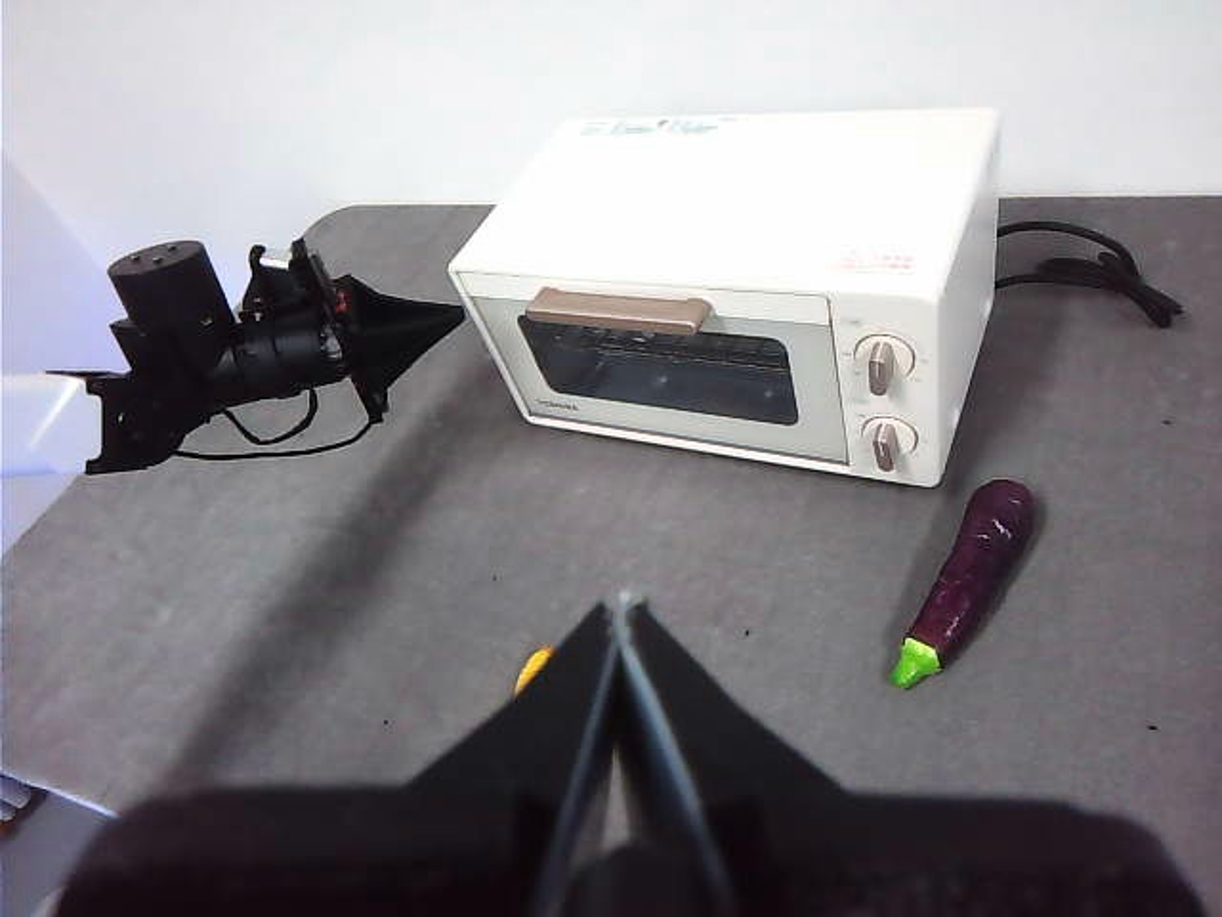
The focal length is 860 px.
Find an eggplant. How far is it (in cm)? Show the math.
Position in the image: (999, 516)
Edges: (923, 679), (1017, 483)
Size in the image = sqrt((1017 - 923)^2 + (679 - 483)^2) = 217 px
Physical size ≈ 15.1 cm
Distance = focal length * physical size / size in the image = 860 * 15.1 / 217 = 59.8 cm
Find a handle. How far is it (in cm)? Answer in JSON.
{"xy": [625, 314], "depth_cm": 58.3}
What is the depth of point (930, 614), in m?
0.56
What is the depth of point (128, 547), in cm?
83.4
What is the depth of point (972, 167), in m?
0.57
